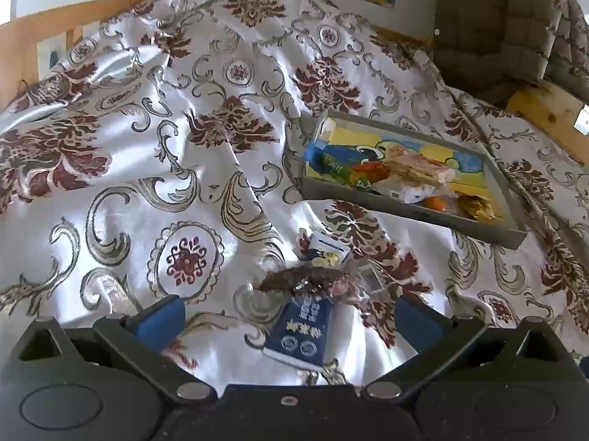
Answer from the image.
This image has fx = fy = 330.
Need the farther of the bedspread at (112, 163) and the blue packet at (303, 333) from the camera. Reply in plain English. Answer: From the camera's viewpoint, the farther of the bedspread at (112, 163) and the blue packet at (303, 333) is the bedspread.
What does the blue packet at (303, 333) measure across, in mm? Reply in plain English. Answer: The width of the blue packet at (303, 333) is 45 millimetres.
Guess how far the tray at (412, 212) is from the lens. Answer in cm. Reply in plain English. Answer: In this image, the depth of the tray at (412, 212) is roughly 40.8 centimetres.
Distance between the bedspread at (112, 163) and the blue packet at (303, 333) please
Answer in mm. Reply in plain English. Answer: The Euclidean distance from the bedspread at (112, 163) to the blue packet at (303, 333) measures 242 millimetres.
